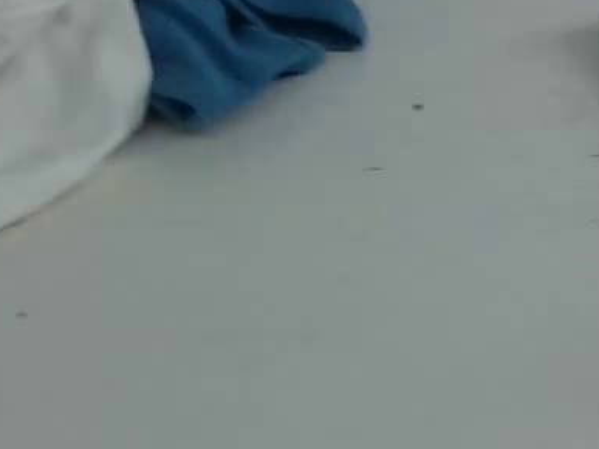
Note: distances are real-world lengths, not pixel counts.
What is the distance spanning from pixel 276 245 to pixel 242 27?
0.133 m

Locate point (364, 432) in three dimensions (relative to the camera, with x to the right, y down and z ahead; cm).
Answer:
(1.8, 5.9, 39.7)

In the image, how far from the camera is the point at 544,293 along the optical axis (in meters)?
0.448

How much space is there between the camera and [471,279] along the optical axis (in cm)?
45.5

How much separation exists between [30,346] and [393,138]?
0.167 meters

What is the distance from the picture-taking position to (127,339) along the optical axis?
1.428 ft

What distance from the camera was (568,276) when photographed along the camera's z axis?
0.455 metres

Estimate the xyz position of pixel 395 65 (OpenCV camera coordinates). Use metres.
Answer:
(0.039, -0.065, 0.574)

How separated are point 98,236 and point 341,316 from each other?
9.6 centimetres

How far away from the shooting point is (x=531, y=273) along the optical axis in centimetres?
45.6

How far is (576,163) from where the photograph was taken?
50.8 centimetres

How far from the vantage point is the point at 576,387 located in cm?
41.1

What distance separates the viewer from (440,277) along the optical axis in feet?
1.496

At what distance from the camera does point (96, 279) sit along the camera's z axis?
1.515 feet

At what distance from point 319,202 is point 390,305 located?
6.4 cm

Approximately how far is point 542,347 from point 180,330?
0.111 meters

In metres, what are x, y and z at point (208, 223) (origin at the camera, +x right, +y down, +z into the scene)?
(-0.032, 0.000, 0.485)

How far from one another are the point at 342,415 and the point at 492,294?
0.239 feet
